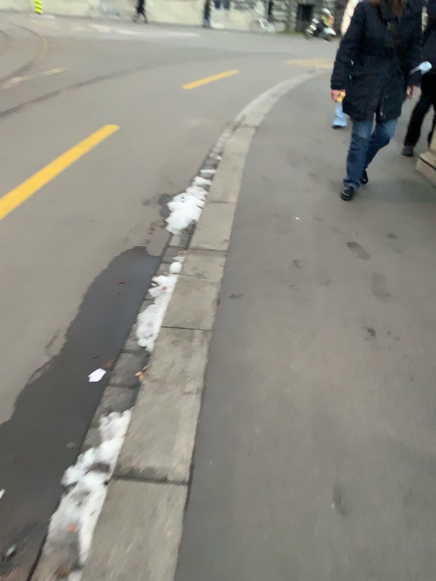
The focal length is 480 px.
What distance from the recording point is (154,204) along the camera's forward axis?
12.1 feet

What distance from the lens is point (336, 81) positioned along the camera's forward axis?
132 inches

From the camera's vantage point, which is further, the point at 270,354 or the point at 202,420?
the point at 270,354

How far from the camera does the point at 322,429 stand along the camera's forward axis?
5.55ft

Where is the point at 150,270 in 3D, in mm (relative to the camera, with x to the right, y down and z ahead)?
(-396, -83, 2822)

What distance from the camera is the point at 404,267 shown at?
274cm

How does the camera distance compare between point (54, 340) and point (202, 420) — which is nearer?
point (202, 420)

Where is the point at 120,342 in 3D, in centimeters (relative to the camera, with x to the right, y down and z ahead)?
(-45, 27, 222)

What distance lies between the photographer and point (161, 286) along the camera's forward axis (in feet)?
8.73

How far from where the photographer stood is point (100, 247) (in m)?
3.03

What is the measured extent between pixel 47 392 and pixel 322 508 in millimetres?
1130

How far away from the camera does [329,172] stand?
4.20 meters

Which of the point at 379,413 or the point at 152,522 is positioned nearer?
the point at 152,522

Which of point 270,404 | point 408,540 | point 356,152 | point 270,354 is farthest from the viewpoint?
point 356,152

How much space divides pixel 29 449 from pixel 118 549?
0.56m

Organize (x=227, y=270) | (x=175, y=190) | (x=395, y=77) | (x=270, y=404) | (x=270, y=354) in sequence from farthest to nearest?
1. (x=175, y=190)
2. (x=395, y=77)
3. (x=227, y=270)
4. (x=270, y=354)
5. (x=270, y=404)

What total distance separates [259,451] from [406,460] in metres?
0.49

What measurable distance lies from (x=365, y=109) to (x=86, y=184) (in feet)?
7.36

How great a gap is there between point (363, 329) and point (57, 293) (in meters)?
1.57

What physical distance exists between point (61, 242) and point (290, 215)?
5.06ft

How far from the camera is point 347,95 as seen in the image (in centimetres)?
342

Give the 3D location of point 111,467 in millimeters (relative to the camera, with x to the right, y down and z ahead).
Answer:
(-357, 618, 1615)

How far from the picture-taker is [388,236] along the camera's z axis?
311cm
